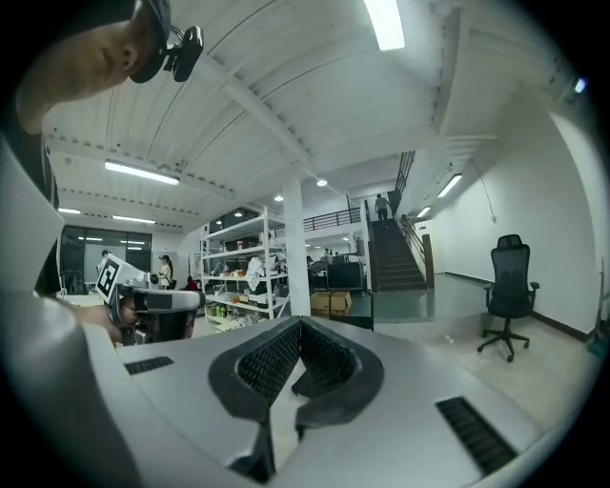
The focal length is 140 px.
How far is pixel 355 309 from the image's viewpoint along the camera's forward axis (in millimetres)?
2347

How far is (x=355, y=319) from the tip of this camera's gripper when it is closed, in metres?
1.642

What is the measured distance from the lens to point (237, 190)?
301.8 cm

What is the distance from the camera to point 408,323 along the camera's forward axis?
1.460 metres

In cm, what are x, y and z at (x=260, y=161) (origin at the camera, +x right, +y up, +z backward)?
(-70.2, 145.6, -218.8)

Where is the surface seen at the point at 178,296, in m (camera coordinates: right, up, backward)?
(-0.163, -0.066, -0.150)

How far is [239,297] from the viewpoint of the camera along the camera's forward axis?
7.007 feet

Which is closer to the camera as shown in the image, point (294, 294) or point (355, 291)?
point (294, 294)

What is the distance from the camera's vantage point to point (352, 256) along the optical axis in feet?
12.656

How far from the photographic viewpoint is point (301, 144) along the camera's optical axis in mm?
1886

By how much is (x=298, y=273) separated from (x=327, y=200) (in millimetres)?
7264

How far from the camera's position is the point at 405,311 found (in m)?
1.841

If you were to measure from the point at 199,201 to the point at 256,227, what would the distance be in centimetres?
227.8

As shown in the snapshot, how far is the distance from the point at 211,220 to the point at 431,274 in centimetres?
607.9

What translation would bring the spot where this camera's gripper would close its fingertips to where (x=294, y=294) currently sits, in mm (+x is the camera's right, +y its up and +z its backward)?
(-101, -662, -2030)

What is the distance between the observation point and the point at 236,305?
2095mm

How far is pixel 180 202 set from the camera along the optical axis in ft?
9.999

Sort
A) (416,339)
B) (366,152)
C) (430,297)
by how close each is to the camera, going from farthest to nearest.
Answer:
1. (430,297)
2. (366,152)
3. (416,339)

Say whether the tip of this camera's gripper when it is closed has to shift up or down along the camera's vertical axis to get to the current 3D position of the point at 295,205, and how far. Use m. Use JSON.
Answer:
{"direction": "up", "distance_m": 0.739}

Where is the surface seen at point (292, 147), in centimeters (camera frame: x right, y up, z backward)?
(-13.3, 134.6, -170.8)

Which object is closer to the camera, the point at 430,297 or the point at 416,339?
the point at 416,339

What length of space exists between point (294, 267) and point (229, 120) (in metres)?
2.177

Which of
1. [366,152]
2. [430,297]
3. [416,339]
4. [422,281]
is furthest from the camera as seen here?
[422,281]

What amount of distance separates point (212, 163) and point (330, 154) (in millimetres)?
1958

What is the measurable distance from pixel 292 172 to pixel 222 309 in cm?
292.0

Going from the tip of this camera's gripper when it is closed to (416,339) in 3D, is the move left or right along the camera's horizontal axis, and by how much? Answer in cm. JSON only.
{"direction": "right", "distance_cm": 145.7}

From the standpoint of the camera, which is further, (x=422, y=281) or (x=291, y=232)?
(x=422, y=281)
